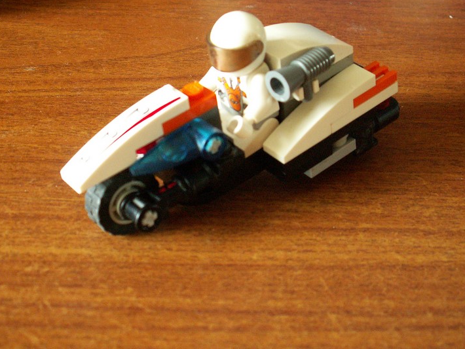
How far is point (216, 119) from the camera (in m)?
0.221
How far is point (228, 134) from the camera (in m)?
0.221
